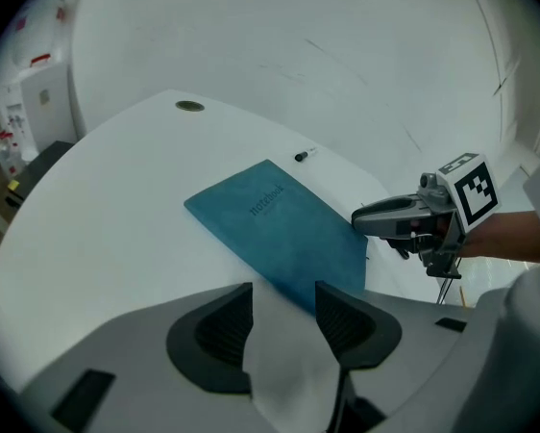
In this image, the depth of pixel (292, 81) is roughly 43.2cm.
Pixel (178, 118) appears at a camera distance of 22.4cm.
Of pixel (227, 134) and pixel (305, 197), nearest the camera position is pixel (305, 197).
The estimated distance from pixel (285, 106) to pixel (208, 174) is 54.4cm.
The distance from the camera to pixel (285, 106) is 50.9cm.
